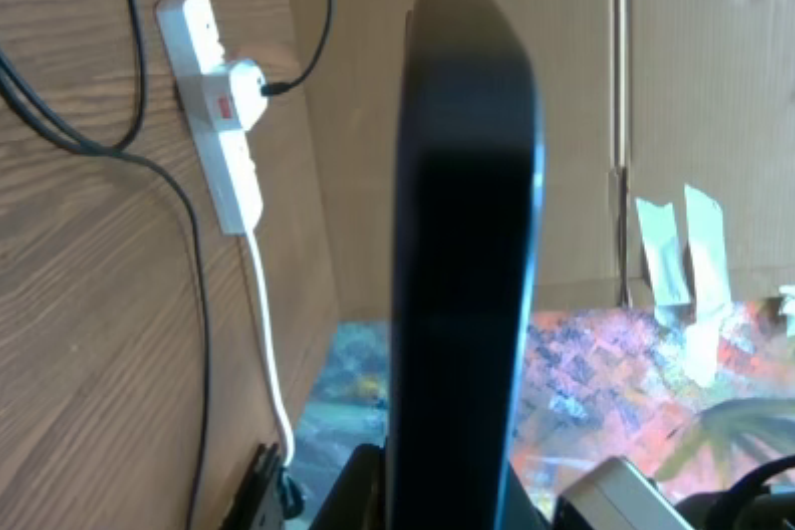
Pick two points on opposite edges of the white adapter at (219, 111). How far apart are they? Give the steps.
Actual span: about 6.4 cm
Endpoints: (189, 121), (264, 97)
Span in pixels = sqrt((264 - 189)^2 + (121 - 97)^2) = 79 px
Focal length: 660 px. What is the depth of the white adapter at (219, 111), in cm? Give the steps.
Depth = focal length * actual span / span in pixels = 660 * 6.4 / 79 = 53.5 cm
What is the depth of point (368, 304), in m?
1.022
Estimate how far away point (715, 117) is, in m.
0.887
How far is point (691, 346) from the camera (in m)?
1.014
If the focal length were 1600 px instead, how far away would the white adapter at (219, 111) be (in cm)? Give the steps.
Depth = focal length * actual span / span in pixels = 1600 * 6.4 / 79 = 129.6 cm
